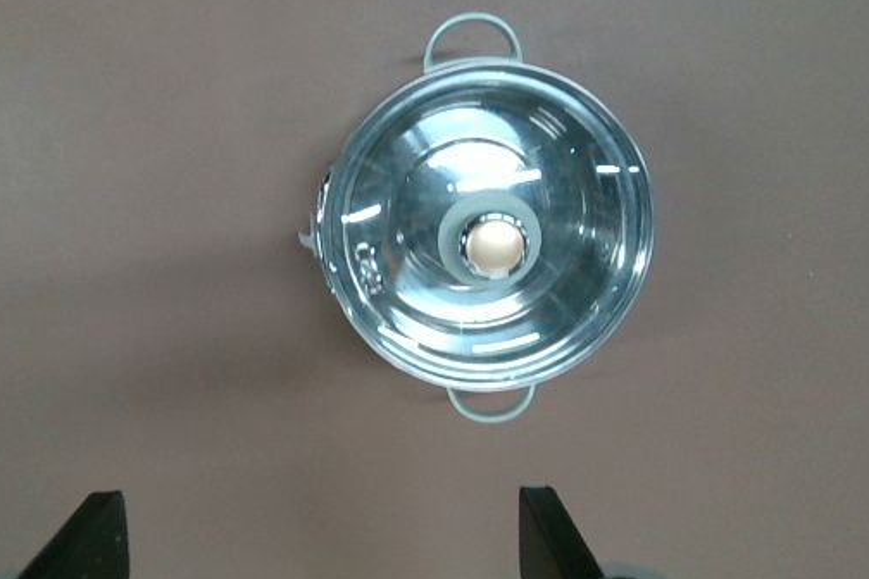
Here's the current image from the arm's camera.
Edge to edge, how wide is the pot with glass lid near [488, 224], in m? 0.239
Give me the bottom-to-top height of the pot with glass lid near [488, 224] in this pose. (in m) 0.189
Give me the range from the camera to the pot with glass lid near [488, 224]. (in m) 0.427
